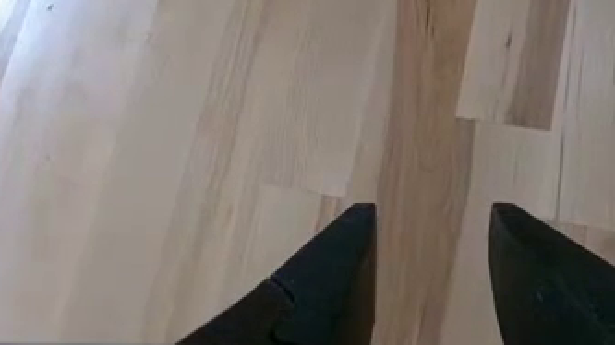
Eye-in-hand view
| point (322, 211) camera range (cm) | 28.8 |
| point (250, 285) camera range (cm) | 29.4 |
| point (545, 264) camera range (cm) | 7.8 |
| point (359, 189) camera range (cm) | 28.4 |
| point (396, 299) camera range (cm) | 26.9 |
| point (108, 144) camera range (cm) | 33.7 |
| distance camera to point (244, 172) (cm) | 30.6 |
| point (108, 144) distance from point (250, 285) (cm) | 11.3 |
